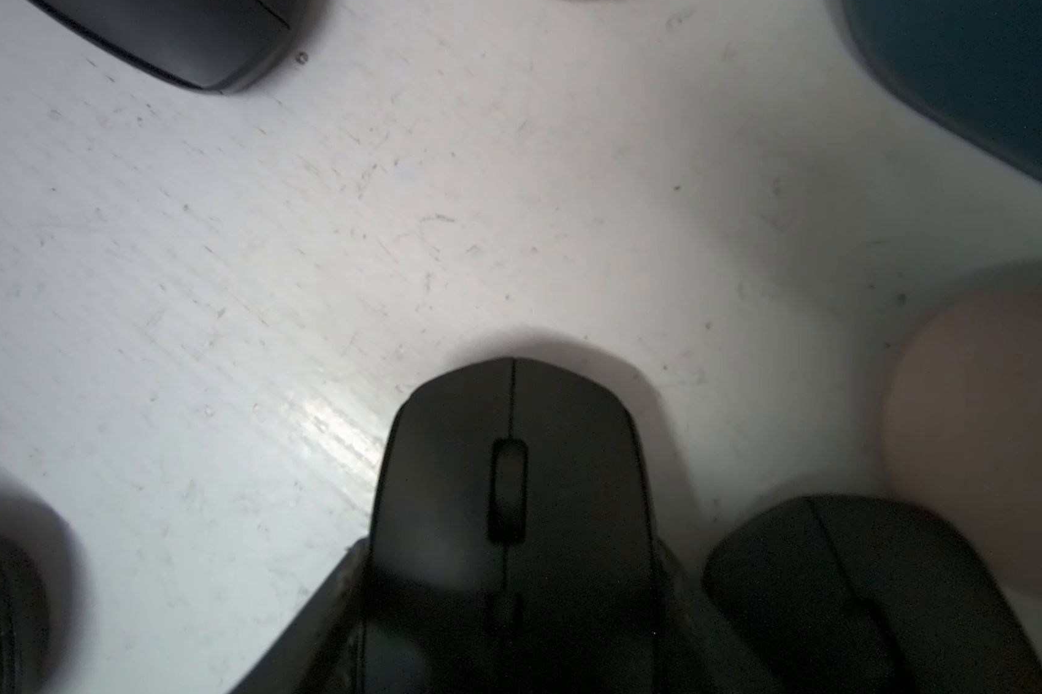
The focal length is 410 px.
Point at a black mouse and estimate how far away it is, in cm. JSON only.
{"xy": [510, 593], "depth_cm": 7.2}
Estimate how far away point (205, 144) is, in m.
0.110
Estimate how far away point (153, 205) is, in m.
0.111
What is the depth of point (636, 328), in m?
0.099
